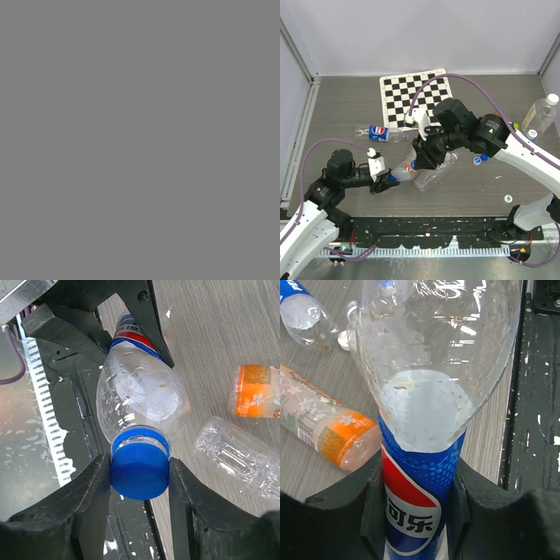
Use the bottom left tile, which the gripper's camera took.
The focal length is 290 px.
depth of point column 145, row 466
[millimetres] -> ~139 mm
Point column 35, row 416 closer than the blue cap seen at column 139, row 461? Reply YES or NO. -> NO
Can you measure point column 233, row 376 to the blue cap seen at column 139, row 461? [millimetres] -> ~247 mm
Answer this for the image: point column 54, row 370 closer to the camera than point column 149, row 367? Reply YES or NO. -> NO
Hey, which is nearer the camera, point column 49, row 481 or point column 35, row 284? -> point column 35, row 284
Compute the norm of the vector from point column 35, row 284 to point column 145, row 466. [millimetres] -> ~91 mm
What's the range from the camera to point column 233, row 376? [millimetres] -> ~347 mm
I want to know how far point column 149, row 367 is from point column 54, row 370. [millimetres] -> ~321 mm
